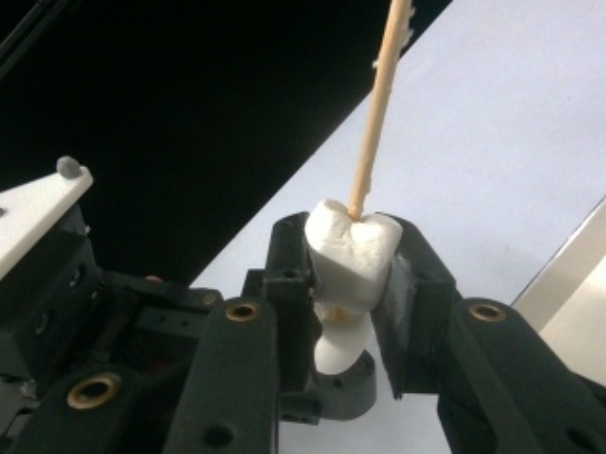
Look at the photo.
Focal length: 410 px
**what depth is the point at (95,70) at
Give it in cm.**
84.0 centimeters

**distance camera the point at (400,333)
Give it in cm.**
8.2 centimeters

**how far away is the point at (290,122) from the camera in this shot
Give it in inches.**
38.0 inches

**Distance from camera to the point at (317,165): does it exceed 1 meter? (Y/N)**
N

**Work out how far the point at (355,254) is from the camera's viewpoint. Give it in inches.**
3.5 inches

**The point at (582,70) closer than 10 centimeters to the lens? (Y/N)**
N

